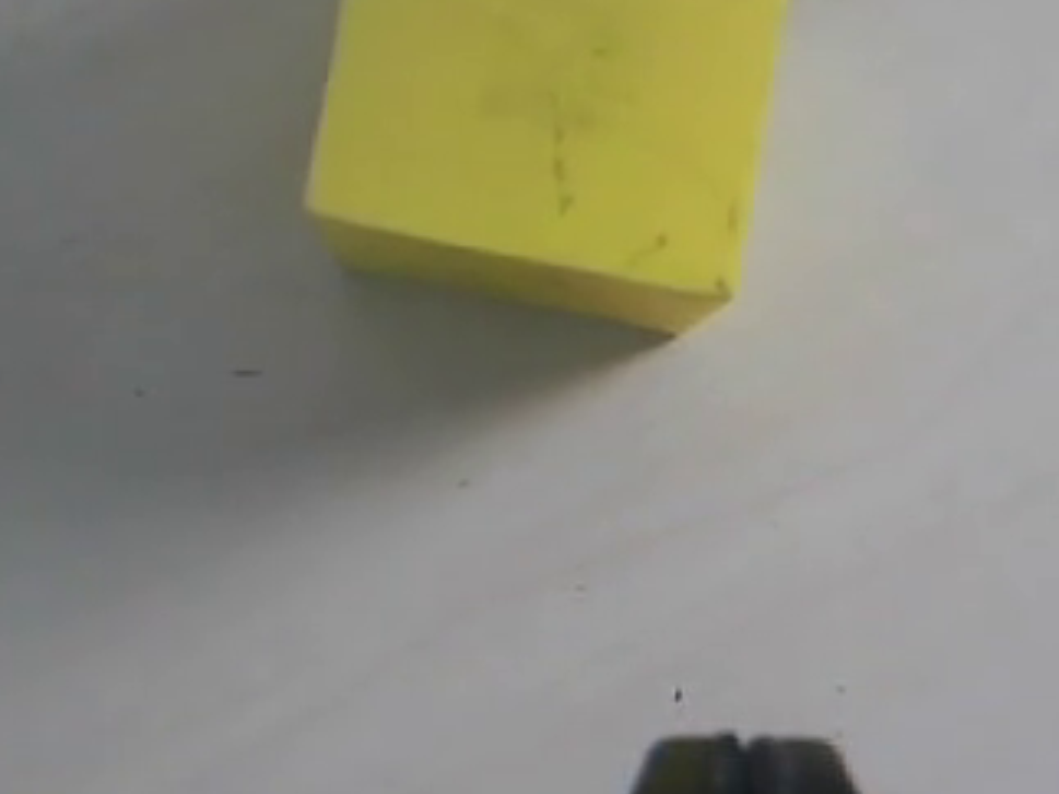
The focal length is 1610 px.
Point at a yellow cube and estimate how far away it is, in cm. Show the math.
Pixel: (559, 60)
Edge pixels: (338, 22), (768, 113)
Apparent size = sqrt((768 - 338)^2 + (113 - 22)^2) = 440 px
Actual size ≈ 6.1 cm
Distance = focal length * actual size / apparent size = 1610 * 6.1 / 440 = 22.3 cm
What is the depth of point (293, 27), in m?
0.28
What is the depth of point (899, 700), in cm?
29.1
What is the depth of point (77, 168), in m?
0.28
